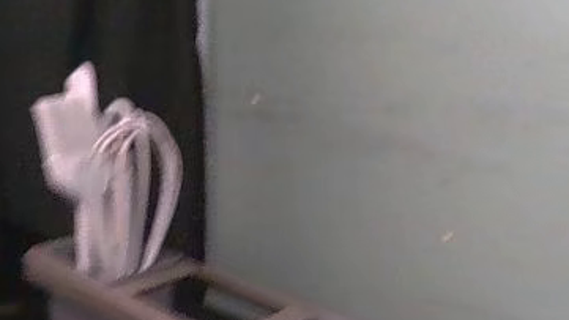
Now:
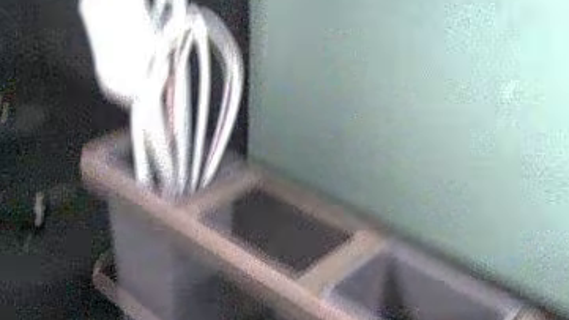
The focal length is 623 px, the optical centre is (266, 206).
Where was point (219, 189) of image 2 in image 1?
[157, 273]
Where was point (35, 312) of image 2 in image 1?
out of view
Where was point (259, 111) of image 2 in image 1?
[217, 269]
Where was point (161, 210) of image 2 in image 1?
[98, 289]
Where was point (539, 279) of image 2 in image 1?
out of view
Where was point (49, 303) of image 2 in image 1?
out of view
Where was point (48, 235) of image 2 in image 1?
out of view
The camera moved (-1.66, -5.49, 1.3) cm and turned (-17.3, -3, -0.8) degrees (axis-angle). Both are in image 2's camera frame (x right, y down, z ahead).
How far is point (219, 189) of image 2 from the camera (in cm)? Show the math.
Same point in image 1: (157, 273)
Lens distortion: small
Corrected for the turn = (157, 273) rotated by (17.3, 3, 0.8) degrees = (190, 82)
Shift in y = 82 - 189 = -107 px
Pixels from centre = 82 - 206 = -124 px
Depth = (focal length · move down - pixels from centre · move ahead) / shift = (623 · (-5.49) - (-124) · 1.3) / (-107) = (-3420.27 - (-161.2)) / (-107) = -3259.07 / (-107) = 30.5 cm
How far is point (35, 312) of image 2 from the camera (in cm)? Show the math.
Same point in image 1: out of view, so can't triangulate
Estimated depth ≈ 45.3 cm
